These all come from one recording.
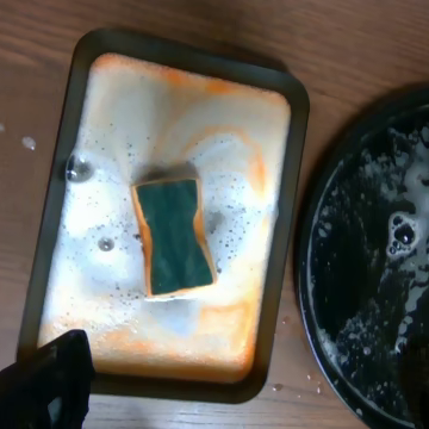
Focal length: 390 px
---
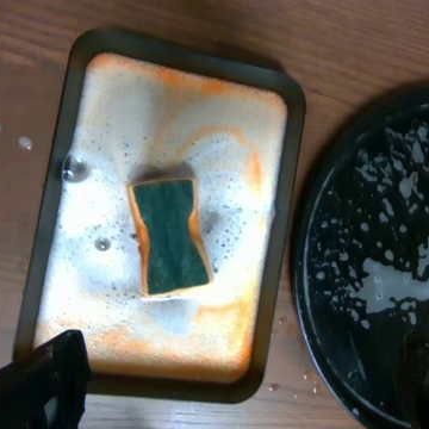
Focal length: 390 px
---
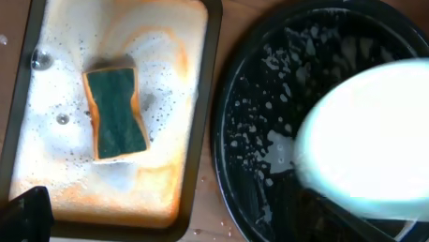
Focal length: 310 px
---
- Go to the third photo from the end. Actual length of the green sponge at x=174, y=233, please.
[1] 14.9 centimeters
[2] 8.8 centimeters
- 2
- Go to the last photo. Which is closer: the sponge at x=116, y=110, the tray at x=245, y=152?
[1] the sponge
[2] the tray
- 1
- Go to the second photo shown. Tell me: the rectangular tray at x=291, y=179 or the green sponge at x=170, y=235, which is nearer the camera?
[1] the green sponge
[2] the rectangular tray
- 1
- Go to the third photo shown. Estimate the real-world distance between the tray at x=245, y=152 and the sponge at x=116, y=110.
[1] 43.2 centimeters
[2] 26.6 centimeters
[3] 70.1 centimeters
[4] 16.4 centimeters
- 4
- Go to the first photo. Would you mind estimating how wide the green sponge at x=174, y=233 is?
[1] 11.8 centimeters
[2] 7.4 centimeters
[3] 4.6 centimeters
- 3
